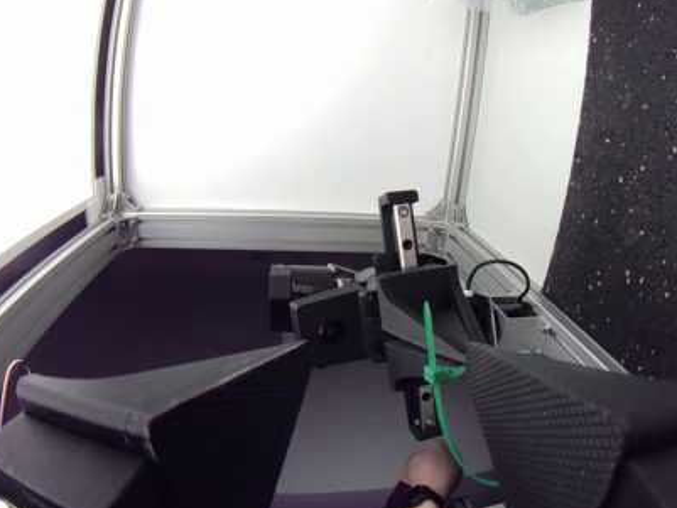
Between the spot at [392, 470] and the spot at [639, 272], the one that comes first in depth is the spot at [639, 272].
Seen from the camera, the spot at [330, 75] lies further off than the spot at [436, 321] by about 517 mm.
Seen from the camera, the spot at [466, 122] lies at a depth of 746 mm.
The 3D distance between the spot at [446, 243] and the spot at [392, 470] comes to 1008 mm.
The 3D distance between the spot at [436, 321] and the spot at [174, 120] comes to 729 mm.
